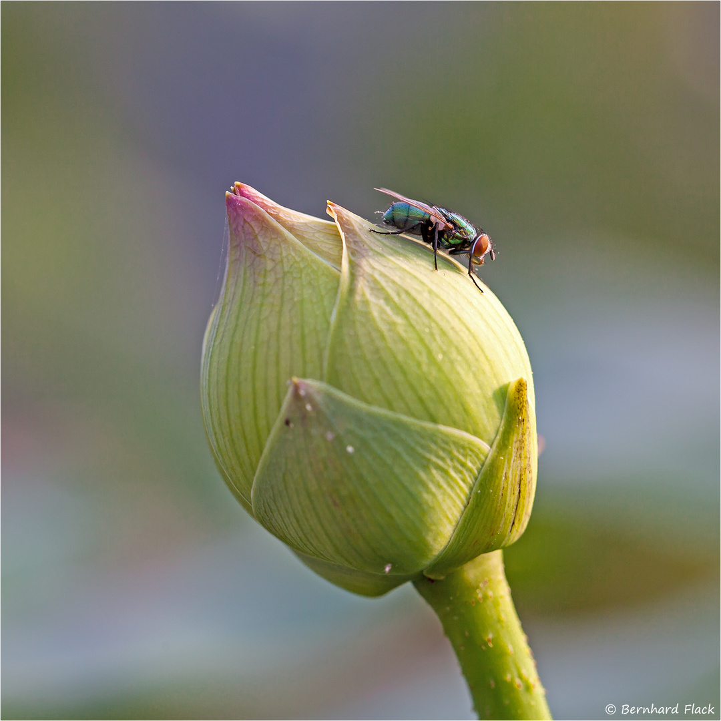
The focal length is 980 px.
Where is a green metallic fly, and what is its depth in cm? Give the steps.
Pixel: (438, 229)
Edges: (376, 189), (494, 258)
Size in pixels = sqrt((494 - 376)^2 + (258 - 189)^2) = 137 px
True size: about 1.1 cm
Depth = focal length * true size / size in pixels = 980 * 1.1 / 137 = 7.9 cm
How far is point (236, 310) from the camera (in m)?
0.068
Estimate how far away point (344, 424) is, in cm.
6.5
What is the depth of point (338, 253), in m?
0.069
